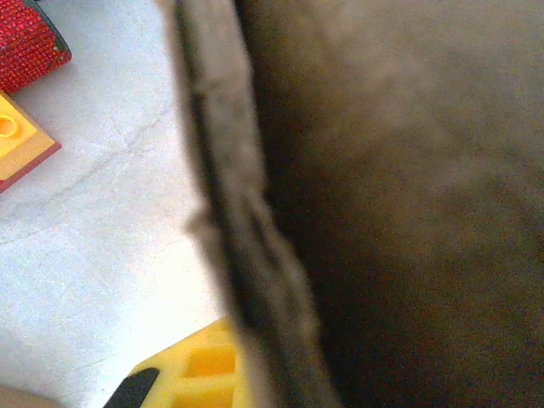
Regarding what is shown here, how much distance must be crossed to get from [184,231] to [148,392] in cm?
17.8

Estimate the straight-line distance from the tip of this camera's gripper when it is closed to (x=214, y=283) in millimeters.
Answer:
154

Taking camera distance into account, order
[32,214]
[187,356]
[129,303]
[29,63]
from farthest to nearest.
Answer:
[129,303] > [32,214] > [29,63] > [187,356]

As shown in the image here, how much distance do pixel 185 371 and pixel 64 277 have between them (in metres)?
0.179

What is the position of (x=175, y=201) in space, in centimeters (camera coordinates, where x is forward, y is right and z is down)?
(22.7, -6.2, -0.3)

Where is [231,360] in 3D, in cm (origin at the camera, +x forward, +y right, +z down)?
(7.1, -0.8, 3.3)

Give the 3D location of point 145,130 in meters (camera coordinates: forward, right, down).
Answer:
(0.218, -0.079, -0.049)

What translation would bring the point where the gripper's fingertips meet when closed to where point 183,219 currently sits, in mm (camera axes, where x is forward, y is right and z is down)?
(136, -58, -25)

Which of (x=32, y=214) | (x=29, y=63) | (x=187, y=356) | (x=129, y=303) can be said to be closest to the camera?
(x=187, y=356)

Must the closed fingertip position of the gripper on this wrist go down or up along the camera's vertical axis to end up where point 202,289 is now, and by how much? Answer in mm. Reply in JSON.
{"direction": "down", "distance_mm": 25}

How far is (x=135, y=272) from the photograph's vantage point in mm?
219

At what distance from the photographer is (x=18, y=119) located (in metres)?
0.144

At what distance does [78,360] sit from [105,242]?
7.6cm

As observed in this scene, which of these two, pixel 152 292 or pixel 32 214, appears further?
pixel 152 292

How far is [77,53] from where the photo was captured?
0.201 metres

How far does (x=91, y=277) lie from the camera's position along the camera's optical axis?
20.9cm

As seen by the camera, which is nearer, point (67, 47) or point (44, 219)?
point (67, 47)

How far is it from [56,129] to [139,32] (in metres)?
0.081

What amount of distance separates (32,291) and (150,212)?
8.2cm

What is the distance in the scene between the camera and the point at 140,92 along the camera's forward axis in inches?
8.47

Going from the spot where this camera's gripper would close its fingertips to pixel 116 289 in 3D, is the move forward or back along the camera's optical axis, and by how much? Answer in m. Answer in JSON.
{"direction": "forward", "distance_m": 0.122}

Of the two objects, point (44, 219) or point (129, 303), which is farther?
point (129, 303)

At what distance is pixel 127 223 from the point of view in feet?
0.709

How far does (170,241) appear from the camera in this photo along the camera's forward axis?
227 mm

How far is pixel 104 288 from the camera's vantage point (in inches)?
8.36

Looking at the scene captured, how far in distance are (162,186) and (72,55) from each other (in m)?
0.094

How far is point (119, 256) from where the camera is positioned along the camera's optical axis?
0.215 metres
